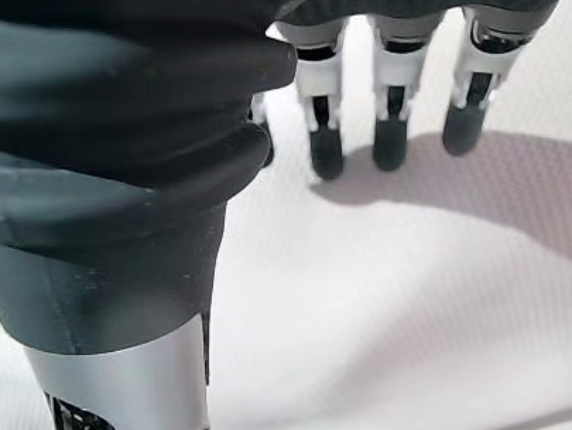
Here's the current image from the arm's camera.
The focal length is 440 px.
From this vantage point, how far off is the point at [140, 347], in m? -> 0.063
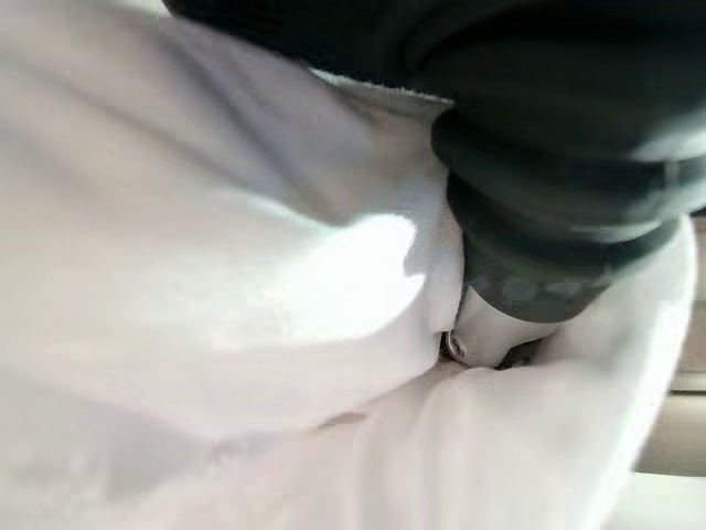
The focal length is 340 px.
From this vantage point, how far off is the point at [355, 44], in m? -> 0.061
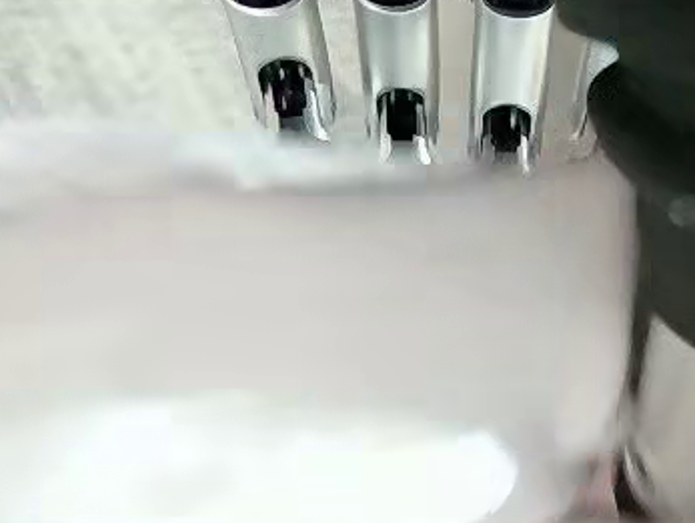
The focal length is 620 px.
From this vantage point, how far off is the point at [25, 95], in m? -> 0.576
